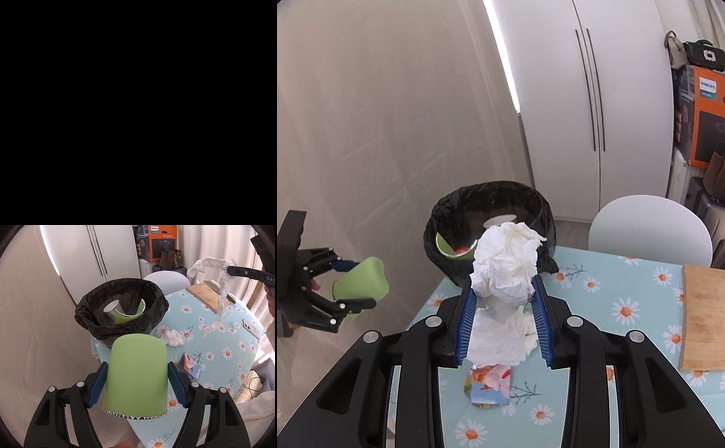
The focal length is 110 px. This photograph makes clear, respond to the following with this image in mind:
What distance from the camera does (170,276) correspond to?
0.60 m

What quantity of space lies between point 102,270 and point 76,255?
0.40 meters

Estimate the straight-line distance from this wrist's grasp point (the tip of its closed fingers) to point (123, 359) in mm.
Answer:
40

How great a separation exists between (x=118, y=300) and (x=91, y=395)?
38.2cm

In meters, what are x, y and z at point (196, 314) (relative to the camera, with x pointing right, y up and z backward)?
(0.287, 0.108, -0.452)

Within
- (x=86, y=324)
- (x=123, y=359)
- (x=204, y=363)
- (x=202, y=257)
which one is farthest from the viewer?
(x=202, y=257)

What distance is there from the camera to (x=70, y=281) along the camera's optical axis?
955 mm

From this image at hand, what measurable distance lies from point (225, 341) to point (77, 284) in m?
1.48

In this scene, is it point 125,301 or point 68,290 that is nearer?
point 125,301

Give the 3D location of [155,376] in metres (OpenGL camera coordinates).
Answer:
(0.016, -0.035, -0.088)

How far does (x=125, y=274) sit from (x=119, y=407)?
1.51 m

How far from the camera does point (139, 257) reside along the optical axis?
114.9cm

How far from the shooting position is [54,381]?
28.1 centimetres

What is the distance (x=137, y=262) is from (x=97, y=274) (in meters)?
0.58

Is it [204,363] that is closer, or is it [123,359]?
[123,359]

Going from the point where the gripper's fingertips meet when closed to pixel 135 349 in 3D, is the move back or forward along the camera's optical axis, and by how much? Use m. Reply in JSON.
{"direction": "back", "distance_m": 0.034}

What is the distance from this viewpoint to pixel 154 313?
26.3 cm

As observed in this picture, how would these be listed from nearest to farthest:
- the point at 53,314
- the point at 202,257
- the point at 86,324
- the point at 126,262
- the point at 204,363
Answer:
the point at 86,324 → the point at 204,363 → the point at 53,314 → the point at 202,257 → the point at 126,262

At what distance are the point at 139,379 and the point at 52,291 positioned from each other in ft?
2.88

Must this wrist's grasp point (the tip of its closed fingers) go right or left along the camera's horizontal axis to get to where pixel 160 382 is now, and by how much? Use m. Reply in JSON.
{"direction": "right", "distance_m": 0.022}

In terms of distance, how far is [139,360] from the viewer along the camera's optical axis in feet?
0.30

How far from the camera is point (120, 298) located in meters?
0.42

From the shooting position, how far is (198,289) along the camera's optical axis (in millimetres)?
538

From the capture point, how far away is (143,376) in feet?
0.28

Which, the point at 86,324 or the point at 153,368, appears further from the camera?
the point at 86,324

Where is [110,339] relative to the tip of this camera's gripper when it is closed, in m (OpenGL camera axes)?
(-0.071, 0.025, -0.145)

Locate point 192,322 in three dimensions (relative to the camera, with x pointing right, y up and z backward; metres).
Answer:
(0.247, 0.065, -0.429)
